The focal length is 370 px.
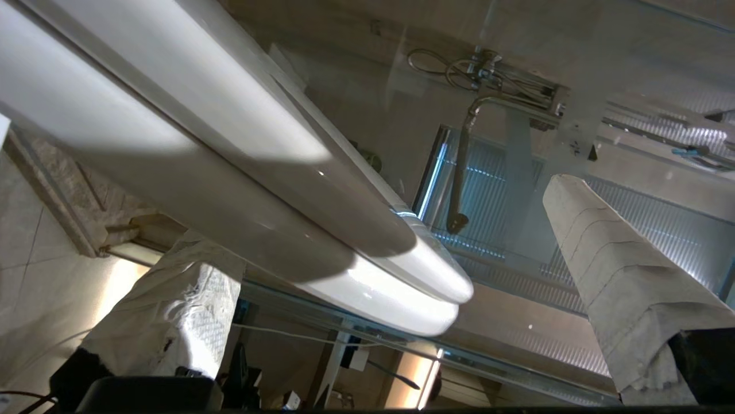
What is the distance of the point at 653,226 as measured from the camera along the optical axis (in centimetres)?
135.6

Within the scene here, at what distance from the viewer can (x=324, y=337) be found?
1345 mm

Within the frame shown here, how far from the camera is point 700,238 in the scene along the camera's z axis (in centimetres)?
135.8

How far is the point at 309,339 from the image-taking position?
1.350 meters

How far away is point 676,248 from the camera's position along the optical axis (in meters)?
1.374

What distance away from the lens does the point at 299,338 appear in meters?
1.349

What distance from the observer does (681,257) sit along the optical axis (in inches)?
54.46

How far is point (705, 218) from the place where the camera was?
134.4 centimetres
